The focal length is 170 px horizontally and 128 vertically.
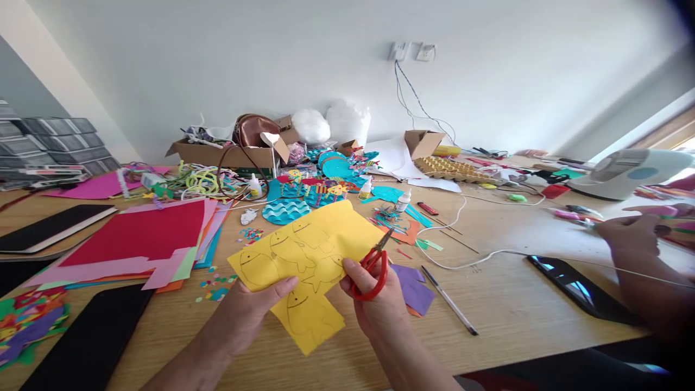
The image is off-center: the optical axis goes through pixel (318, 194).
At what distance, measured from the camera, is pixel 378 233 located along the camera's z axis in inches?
10.24

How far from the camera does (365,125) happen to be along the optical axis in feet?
3.165

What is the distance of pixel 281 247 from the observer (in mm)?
215

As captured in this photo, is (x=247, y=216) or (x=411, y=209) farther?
(x=411, y=209)

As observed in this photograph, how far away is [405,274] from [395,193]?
416 millimetres

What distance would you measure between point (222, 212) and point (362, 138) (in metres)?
0.916

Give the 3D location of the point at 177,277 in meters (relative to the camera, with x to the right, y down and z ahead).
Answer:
(-0.250, 0.195, 0.302)

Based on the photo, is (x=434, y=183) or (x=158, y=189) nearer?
(x=158, y=189)

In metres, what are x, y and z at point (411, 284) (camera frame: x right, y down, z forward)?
(0.180, 0.226, 0.323)

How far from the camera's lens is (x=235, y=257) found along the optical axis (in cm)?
20.8

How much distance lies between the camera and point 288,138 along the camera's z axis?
0.901m

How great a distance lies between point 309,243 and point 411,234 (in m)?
0.357

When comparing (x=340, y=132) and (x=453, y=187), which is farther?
(x=340, y=132)

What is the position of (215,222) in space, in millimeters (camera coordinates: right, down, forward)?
(-266, 96, 445)

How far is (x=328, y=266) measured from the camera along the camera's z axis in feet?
0.696

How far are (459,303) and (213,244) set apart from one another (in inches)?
19.77

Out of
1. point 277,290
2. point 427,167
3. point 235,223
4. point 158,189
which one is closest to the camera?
point 277,290

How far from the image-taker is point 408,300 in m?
0.296

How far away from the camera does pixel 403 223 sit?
50.2cm

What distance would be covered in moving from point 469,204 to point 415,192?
182 mm

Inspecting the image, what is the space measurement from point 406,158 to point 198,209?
1036 mm

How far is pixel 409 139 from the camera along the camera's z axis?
104.3 centimetres

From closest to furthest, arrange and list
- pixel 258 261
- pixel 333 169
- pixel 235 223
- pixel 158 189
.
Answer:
pixel 258 261 < pixel 235 223 < pixel 158 189 < pixel 333 169
